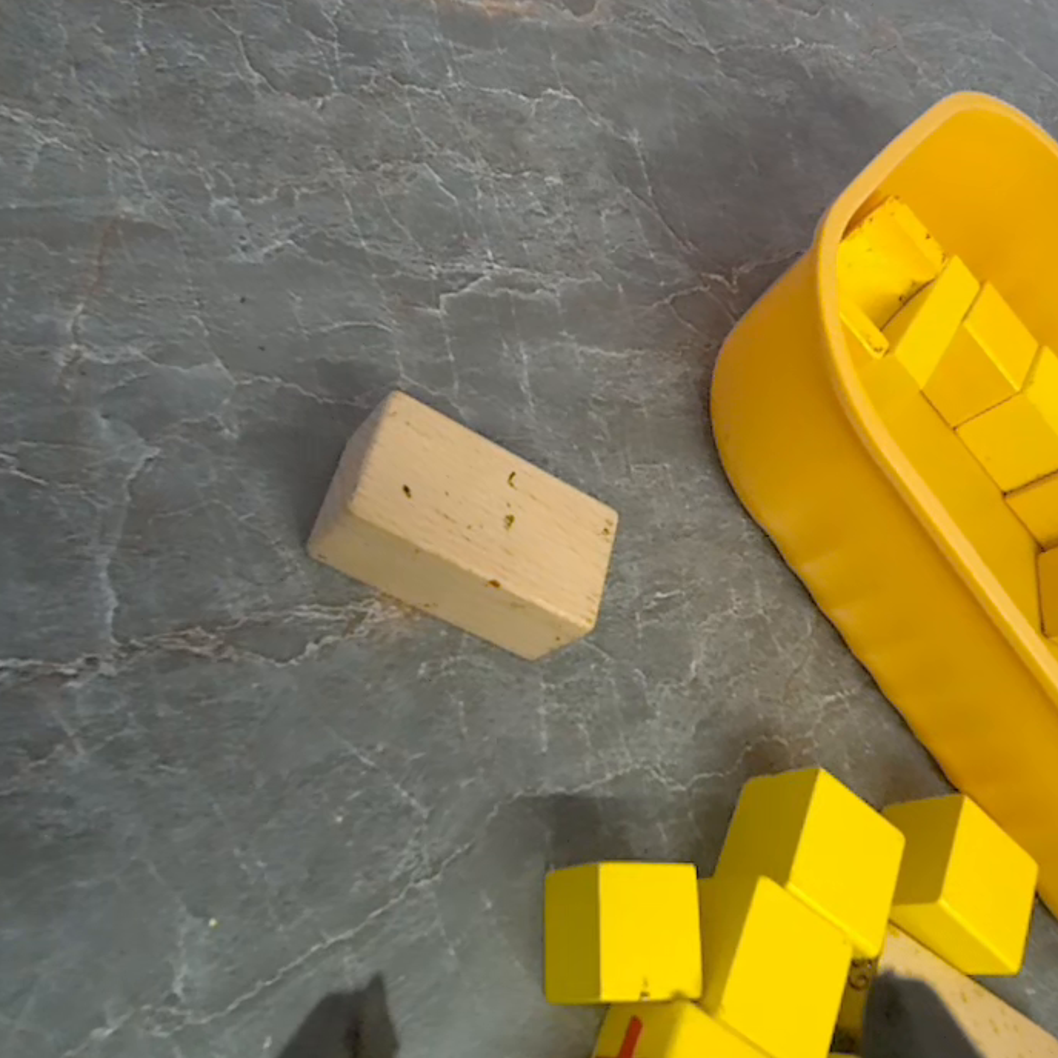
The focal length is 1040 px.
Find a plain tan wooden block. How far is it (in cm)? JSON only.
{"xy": [443, 522], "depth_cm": 21.6}
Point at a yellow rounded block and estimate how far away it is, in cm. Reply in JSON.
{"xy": [966, 874], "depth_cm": 26.1}
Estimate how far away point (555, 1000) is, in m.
0.219
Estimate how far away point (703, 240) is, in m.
0.333
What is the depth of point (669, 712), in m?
0.266
